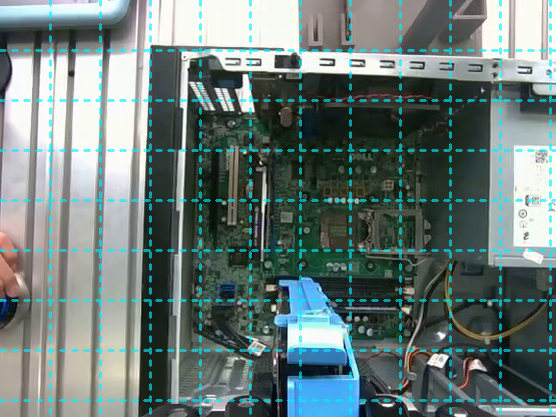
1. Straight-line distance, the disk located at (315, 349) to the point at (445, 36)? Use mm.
453
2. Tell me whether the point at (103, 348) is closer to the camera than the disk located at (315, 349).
No
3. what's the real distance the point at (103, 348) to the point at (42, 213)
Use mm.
172
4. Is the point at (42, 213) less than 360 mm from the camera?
No
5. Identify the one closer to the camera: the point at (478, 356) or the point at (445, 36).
point at (478, 356)
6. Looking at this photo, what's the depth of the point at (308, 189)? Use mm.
443
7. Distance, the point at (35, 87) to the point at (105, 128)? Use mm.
96
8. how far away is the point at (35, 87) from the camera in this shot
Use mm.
469
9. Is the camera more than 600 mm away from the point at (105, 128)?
No
